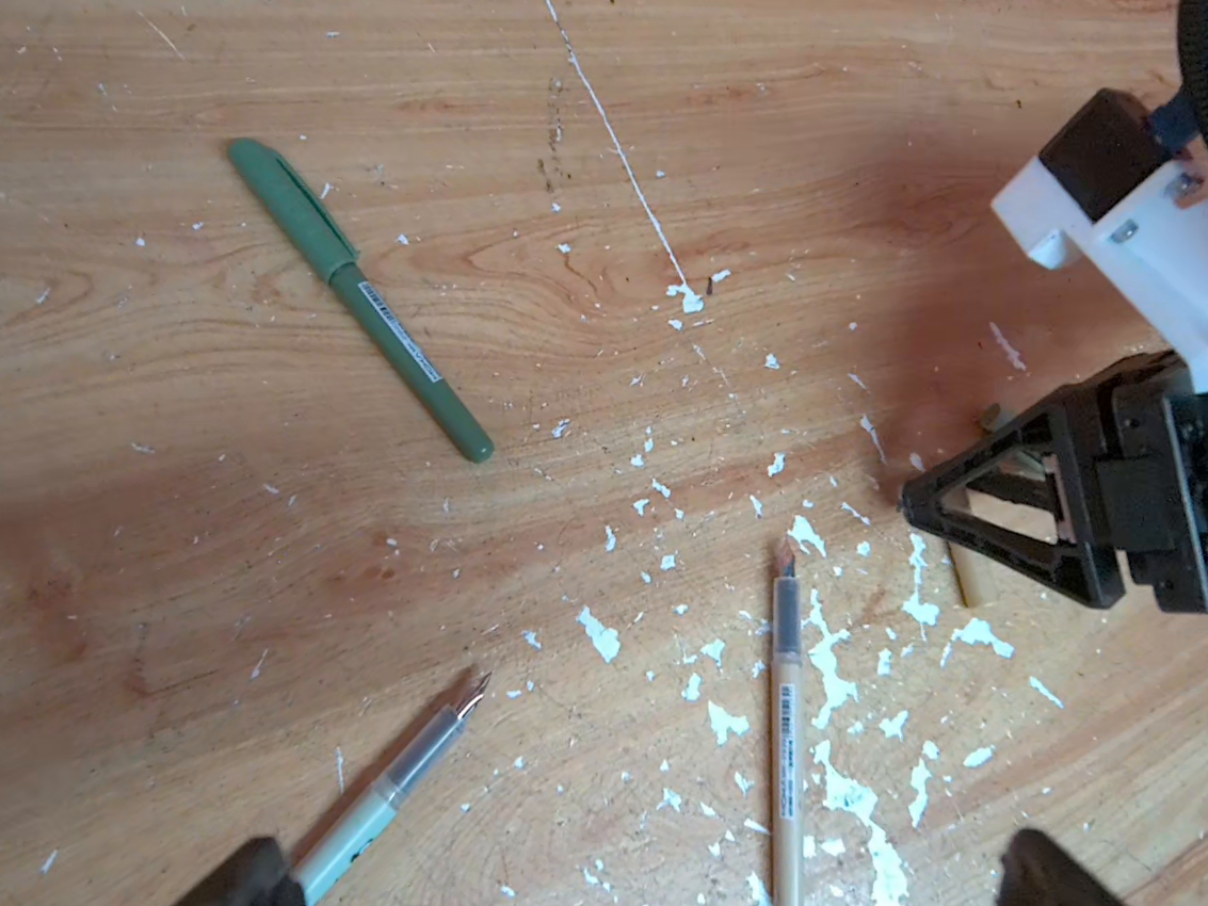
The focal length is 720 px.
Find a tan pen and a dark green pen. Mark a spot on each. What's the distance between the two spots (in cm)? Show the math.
Tan pen: at (785, 670), depth ≈ 26.7 cm
Dark green pen: at (294, 209), depth ≈ 25.8 cm
Offset in the image plane ≈ 23.8 cm
Depth offset = 26.7 - 25.8 = 0.9 cm
Straight-line distance = sqrt(offset in the image plane^2 + depth offset^2) = sqrt(23.8^2 + 0.9^2) = 23.8 cm
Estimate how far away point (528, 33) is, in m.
0.328
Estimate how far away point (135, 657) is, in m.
0.215
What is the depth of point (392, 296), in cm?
27.2
